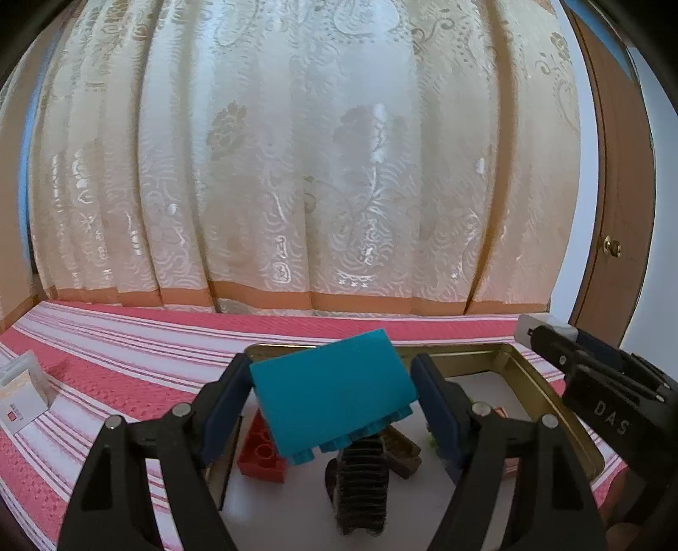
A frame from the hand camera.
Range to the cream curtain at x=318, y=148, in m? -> 0.302
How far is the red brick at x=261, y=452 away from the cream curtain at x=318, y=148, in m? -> 0.334
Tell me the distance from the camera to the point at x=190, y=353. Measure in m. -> 0.274
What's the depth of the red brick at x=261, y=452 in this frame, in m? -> 0.149
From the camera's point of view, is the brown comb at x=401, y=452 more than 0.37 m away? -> No.
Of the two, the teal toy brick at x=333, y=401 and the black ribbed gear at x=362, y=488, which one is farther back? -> black ribbed gear
